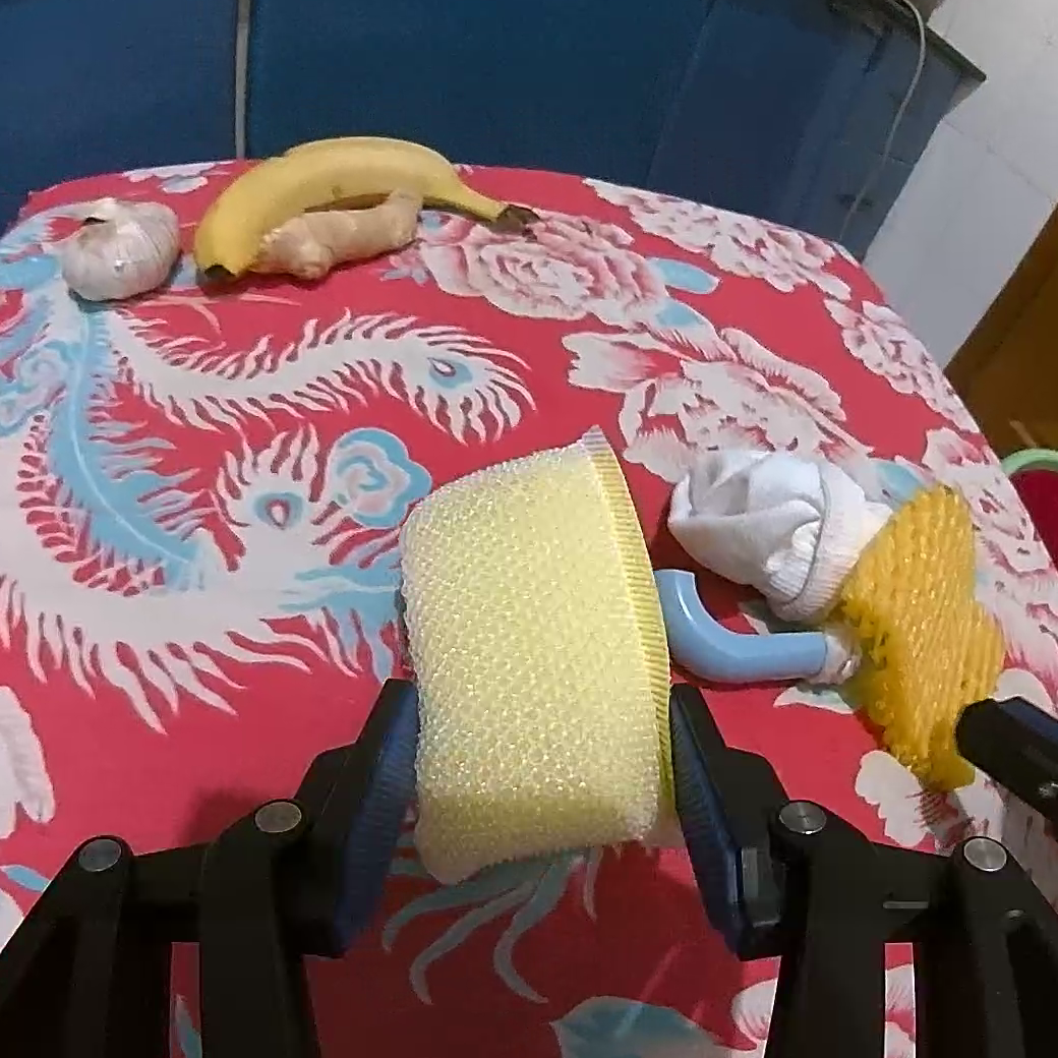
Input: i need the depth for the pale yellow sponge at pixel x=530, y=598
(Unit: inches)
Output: 4.9in
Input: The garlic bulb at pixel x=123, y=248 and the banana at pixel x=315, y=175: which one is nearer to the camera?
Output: The garlic bulb
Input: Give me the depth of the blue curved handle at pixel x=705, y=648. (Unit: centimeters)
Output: 15.9cm
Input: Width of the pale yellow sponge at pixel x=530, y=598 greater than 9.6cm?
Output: Nope
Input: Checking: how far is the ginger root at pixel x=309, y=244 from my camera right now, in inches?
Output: 8.7in
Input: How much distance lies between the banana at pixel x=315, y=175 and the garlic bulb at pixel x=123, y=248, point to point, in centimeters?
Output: 9.8cm
